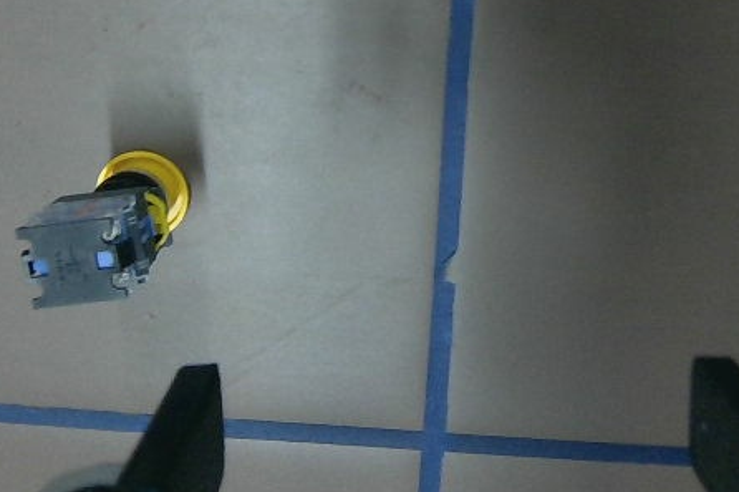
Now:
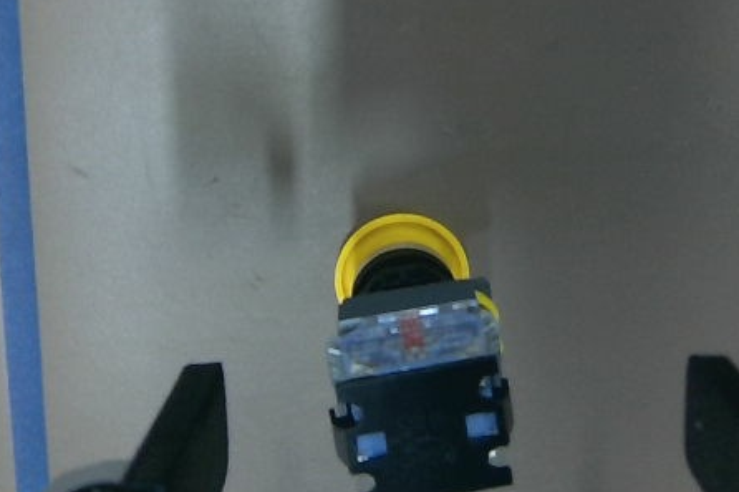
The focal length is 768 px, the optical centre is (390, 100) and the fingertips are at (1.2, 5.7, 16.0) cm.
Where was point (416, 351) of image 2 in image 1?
[74, 215]
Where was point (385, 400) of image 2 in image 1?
[45, 239]
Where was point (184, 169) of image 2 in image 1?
out of view
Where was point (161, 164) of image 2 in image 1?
out of view
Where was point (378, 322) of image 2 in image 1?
[71, 203]
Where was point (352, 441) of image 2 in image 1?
[29, 264]
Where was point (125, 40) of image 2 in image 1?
out of view
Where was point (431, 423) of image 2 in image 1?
[75, 255]
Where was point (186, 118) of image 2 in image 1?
out of view
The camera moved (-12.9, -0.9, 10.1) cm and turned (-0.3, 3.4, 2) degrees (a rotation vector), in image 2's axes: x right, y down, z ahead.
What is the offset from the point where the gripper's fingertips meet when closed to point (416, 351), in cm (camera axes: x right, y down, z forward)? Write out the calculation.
Same point in image 1: (74, 215)
Lens distortion: small
Without the rotation = (74, 215) rotated by (0.3, -3.4, -2) degrees = (24, 226)
Parallax in x = 24 − 416 = -392 px
Pixels from centre = 24 − 390 = -366 px
Depth = (focal length × move right − pixels from centre × move ahead) / parallax = (768 × (-12.9) − (-366) × 10.1) / (-392) = (-9907.2 − (-3696.6)) / (-392) = -6210.6 / (-392) = 15.8 cm
Right of the camera = (x − centre x) × depth / focal length = (416 − 390) × 15.8 / 768 = 0.5 cm
Down from the camera = (y − centre y) × depth / focal length = (351 − 100) × 15.8 / 768 = 5.2 cm
From the fingertips = (right, down, depth) − fingertips = (0.5, 5.2, 15.8) − (1.2, 5.7, 16.0) = (-0.7, -0.5, -0.2) cm
Between the fingers? yes
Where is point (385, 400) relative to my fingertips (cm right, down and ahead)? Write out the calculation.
Same point in image 1: (45, 239)
Lens distortion: small
Without the rotation = (45, 239) rotated by (0.3, -3.4, -2) degrees = (-6, 252)
Parallax in x = -6 − 385 = -391 px
Pixels from centre = -6 − 390 = -396 px
Depth = (focal length × move right − pixels from centre × move ahead) / parallax = (768 × (-12.9) − (-396) × 10.1) / (-391) = (-9907.2 − (-3999.6)) / (-391) = -5907.6 / (-391) = 15.1 cm
Right of the camera = (x − centre x) × depth / focal length = (385 − 390) × 15.1 / 768 = -0.1 cm
Down from the camera = (y − centre y) × depth / focal length = (400 − 100) × 15.1 / 768 = 5.9 cm
From the fingertips = (right, down, depth) − fingertips = (-0.1, 5.9, 15.1) − (1.2, 5.7, 16.0) = (-1.3, 0.2, -0.9) cm
Between the fingers? yes
